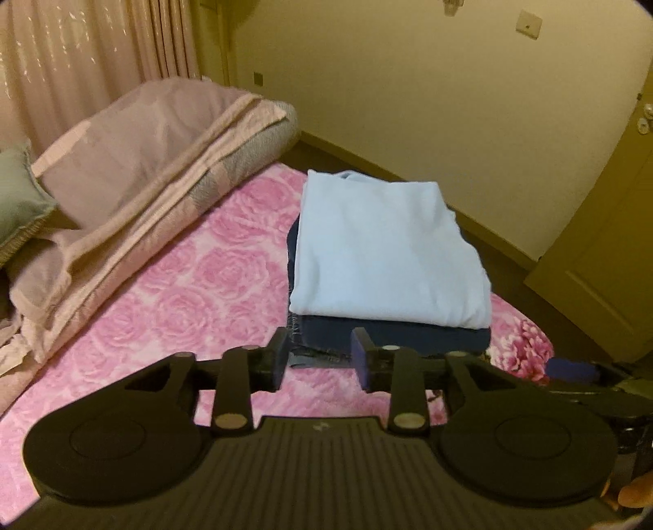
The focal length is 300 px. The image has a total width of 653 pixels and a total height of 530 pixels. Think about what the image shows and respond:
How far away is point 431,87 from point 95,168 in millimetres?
1241

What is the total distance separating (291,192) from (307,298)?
362 millimetres

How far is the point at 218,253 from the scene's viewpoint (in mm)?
552

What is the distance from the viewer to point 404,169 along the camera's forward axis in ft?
4.728

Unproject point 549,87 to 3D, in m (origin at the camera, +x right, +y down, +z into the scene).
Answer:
(0.863, -0.662, 0.767)

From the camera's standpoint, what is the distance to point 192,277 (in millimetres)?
520

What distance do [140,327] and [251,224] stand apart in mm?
291

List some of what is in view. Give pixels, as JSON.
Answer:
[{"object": "grey-green cushion", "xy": [21, 196]}, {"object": "door", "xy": [604, 245]}]

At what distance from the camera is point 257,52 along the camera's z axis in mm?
1434

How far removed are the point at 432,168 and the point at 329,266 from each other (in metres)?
1.200

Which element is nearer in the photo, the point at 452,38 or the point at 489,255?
the point at 452,38

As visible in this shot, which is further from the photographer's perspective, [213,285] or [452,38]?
[452,38]

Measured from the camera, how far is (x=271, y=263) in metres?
0.542

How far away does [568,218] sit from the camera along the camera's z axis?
102.1 cm

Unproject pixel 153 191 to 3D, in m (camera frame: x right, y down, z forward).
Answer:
(-0.298, -0.126, 0.479)

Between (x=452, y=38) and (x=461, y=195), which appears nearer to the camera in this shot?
(x=452, y=38)

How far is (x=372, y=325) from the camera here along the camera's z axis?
1.192ft

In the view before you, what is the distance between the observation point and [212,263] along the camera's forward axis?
540 millimetres
